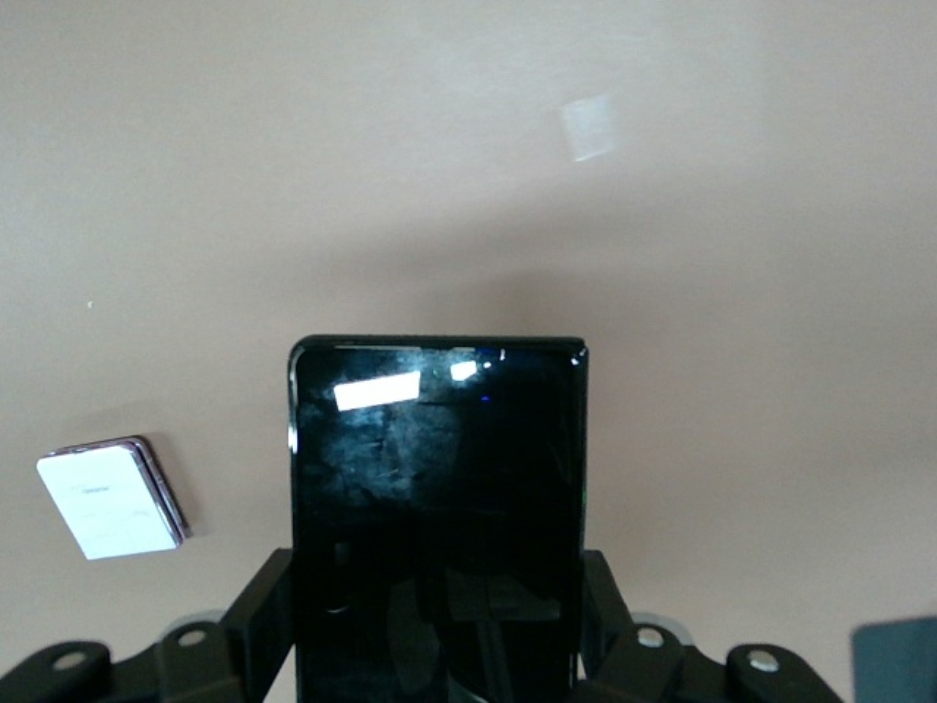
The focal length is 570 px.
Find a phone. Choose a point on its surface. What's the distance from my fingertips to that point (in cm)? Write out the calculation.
Where the fingertips would meet: at (437, 572), depth: about 16.4 cm
Phone: at (437, 447), depth: about 13.7 cm
Forward = object depth - fingertip depth = 13.7 - 16.4 = -2.7 cm
Right of the fingertips: about 0.2 cm
Down from the fingertips: about -4.1 cm
Total distance = sqrt(forward^2 + right^2 + down^2) = sqrt((-2.7)^2 + 0.2^2 + (-4.1)^2) = 4.9 cm
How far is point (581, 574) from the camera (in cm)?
14.0
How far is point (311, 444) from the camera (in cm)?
13.8
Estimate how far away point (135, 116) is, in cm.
31.8
